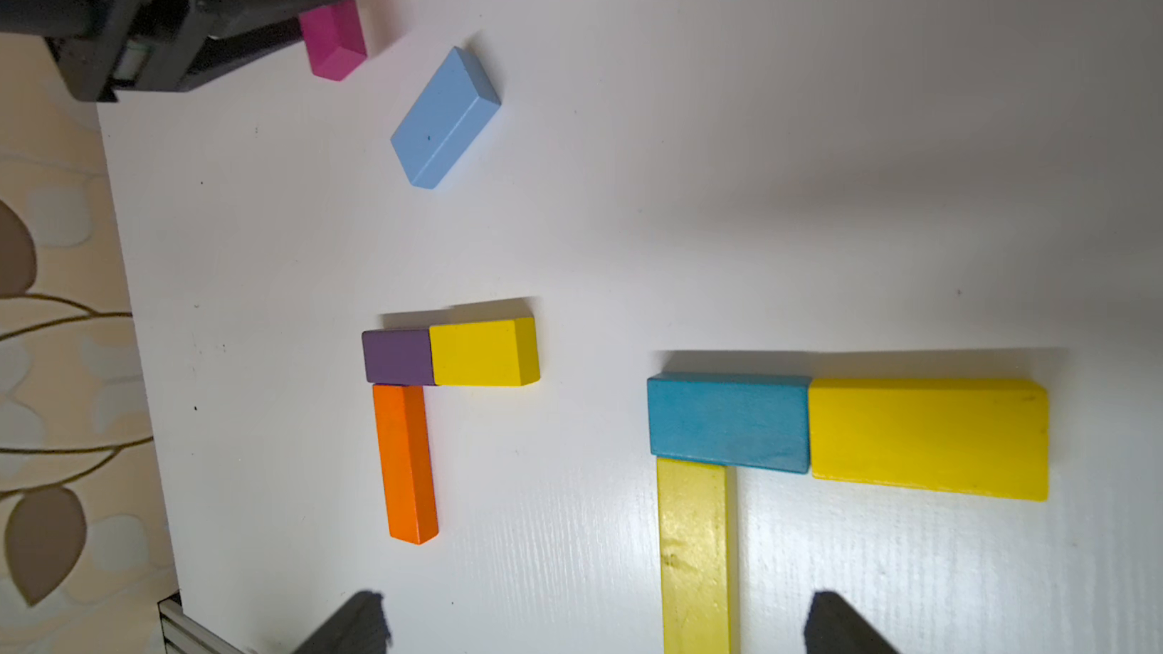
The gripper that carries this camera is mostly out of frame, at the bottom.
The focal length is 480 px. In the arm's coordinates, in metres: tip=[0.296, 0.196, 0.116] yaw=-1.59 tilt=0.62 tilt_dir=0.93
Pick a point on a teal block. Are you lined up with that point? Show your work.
Teal block: at (718, 418)
Spot straight below the gripper: (723, 474)
Gap right in the image: about -0.001 m
Gap up in the image: about 0.020 m
Image right, in the arm's axes = (cos(yaw), sin(yaw)) = (cos(-1.59), sin(-1.59)) = (-0.019, -1.000)
Image up, in the arm's axes = (-sin(yaw), cos(yaw)) = (1.000, -0.019)
Move = gap right * image right + gap up * image up = -0.001 * (-0.019, -1.000) + 0.020 * (1.000, -0.019) = (0.020, 0.001) m
New position = tip + move = (0.296, 0.196) + (0.020, 0.001) = (0.316, 0.197) m
Length of the move = sqrt(0.020^2 + 0.001^2) = 0.02002 m
Lined up (within 0.02 m)? 0.02002 >= 0.02, so no
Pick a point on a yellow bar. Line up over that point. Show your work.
Yellow bar: at (917, 433)
Spot straight below the gripper: (723, 474)
Gap right in the image: about 0.058 m
Gap up in the image: about 0.023 m
Image right, in the arm's axes = (cos(yaw), sin(yaw)) = (cos(-1.59), sin(-1.59)) = (-0.019, -1.000)
Image up, in the arm's axes = (-sin(yaw), cos(yaw)) = (1.000, -0.019)
Move = gap right * image right + gap up * image up = 0.058 * (-0.019, -1.000) + 0.023 * (1.000, -0.019) = (0.022, -0.058) m
New position = tip + move = (0.296, 0.196) + (0.022, -0.058) = (0.318, 0.138) m
Length of the move = sqrt(0.022^2 + (-0.058)^2) = 0.062 m
Lined up already (within 0.02 m)? 0.062 >= 0.02, so no
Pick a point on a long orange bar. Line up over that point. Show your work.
Long orange bar: at (400, 406)
Spot straight below the gripper: (723, 474)
Gap right in the image: about -0.181 m
Gap up in the image: about 0.003 m
Image right, in the arm's axes = (cos(yaw), sin(yaw)) = (cos(-1.59), sin(-1.59)) = (-0.019, -1.000)
Image up, in the arm's axes = (-sin(yaw), cos(yaw)) = (1.000, -0.019)
Move = gap right * image right + gap up * image up = -0.181 * (-0.019, -1.000) + 0.003 * (1.000, -0.019) = (0.006, 0.181) m
New position = tip + move = (0.296, 0.196) + (0.006, 0.181) = (0.302, 0.377) m
Length of the move = sqrt(0.006^2 + 0.181^2) = 0.181 m
Lined up already (within 0.02 m)? 0.181 >= 0.02, so no
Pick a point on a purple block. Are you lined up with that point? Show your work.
Purple block: at (395, 350)
Spot straight below the gripper: (723, 474)
Gap right in the image: about -0.183 m
Gap up in the image: about 0.032 m
Image right, in the arm's axes = (cos(yaw), sin(yaw)) = (cos(-1.59), sin(-1.59)) = (-0.019, -1.000)
Image up, in the arm's axes = (-sin(yaw), cos(yaw)) = (1.000, -0.019)
Move = gap right * image right + gap up * image up = -0.183 * (-0.019, -1.000) + 0.032 * (1.000, -0.019) = (0.035, 0.182) m
New position = tip + move = (0.296, 0.196) + (0.035, 0.182) = (0.331, 0.378) m
Length of the move = sqrt(0.035^2 + 0.182^2) = 0.185 m
Lined up (within 0.02 m)? 0.185 >= 0.02, so no
